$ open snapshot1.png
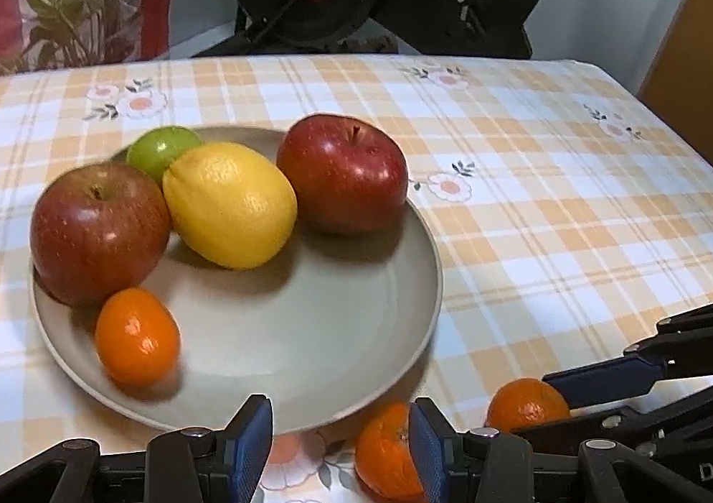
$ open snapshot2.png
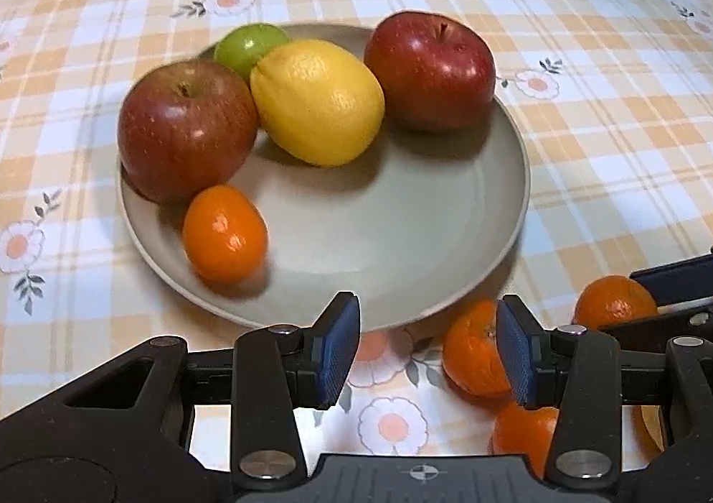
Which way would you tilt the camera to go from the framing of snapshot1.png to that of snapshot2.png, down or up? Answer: down
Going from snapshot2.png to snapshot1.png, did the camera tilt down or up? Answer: up
